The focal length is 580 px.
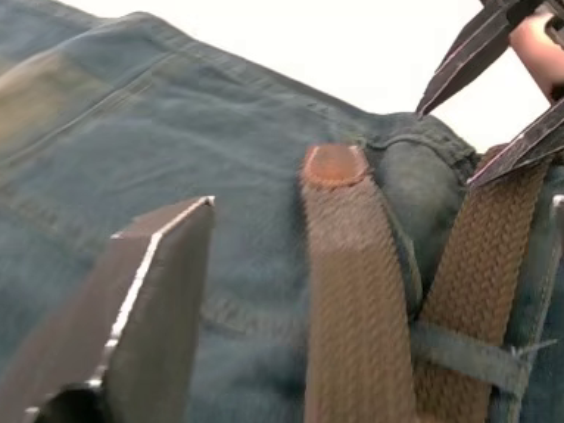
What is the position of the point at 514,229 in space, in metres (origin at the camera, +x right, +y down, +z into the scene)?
(0.094, 0.007, 0.227)

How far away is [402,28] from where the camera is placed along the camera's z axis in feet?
1.397

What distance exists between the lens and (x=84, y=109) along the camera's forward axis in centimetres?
31.8

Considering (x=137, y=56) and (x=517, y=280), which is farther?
(x=137, y=56)

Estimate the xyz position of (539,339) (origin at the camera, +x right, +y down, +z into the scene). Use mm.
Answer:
(96, 48, 210)

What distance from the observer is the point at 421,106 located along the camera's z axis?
244mm

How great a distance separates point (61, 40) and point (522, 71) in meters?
0.303

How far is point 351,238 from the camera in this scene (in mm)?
227

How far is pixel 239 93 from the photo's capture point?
34.4 cm

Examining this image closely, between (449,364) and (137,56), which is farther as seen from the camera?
(137,56)

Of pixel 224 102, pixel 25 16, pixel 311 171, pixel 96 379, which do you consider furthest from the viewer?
pixel 25 16

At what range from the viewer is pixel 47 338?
0.068 meters

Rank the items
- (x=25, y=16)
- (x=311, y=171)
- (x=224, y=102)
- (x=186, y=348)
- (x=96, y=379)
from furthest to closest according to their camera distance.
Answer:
(x=25, y=16)
(x=224, y=102)
(x=311, y=171)
(x=186, y=348)
(x=96, y=379)

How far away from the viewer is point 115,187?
10.92 inches

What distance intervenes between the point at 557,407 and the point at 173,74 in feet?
0.889

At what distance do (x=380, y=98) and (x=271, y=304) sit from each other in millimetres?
174

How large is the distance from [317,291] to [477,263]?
6.5 cm

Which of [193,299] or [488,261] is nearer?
[193,299]

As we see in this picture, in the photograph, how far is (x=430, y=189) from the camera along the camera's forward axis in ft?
0.829

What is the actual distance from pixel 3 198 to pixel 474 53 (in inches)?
8.31

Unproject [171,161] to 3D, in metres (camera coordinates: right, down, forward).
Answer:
(-0.054, -0.025, 0.295)

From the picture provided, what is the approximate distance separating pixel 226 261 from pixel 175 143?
86mm

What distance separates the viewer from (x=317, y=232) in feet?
0.772
